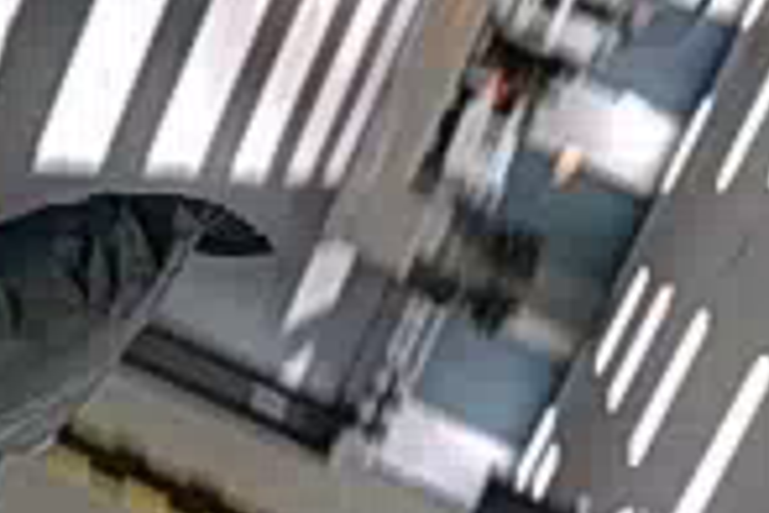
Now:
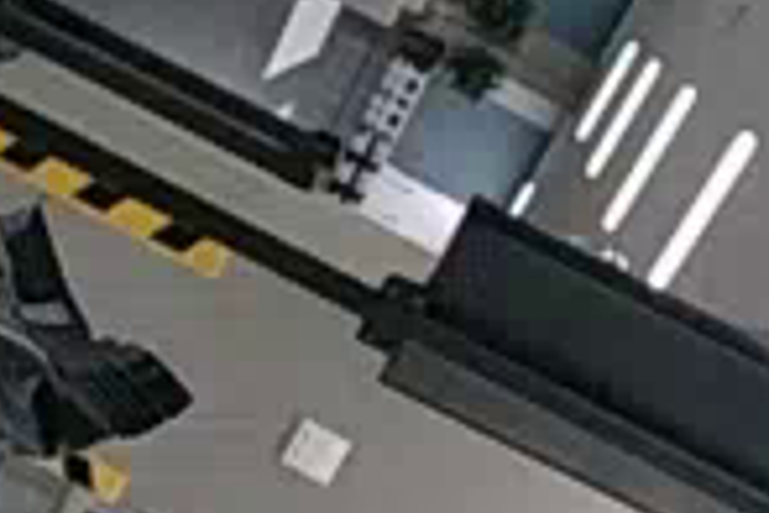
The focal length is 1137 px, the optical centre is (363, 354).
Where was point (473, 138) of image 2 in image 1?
[493, 368]
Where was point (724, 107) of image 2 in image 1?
[738, 335]
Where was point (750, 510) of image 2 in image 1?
out of view
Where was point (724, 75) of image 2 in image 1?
[734, 305]
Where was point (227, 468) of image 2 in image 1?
out of view
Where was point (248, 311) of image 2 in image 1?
out of view
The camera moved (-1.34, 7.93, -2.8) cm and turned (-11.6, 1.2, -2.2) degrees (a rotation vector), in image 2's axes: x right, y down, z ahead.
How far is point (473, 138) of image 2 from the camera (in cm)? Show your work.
In image 1: (493, 368)
Lens distortion: small
Without the rotation = (493, 368) rotated by (11.6, -1.2, 2.2) degrees = (475, 140)
Disparity in x = 475 - 473 = 2 px, too small to triangulate
Estimated depth ≈ 1144.4 cm
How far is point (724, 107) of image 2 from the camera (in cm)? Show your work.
In image 1: (738, 335)
Lens distortion: small
Without the rotation = (738, 335) rotated by (11.6, -1.2, 2.2) degrees = (725, 116)
Disparity in y = 116 - 107 = 9 px, too small to triangulate
Estimated depth ≈ 702.0 cm
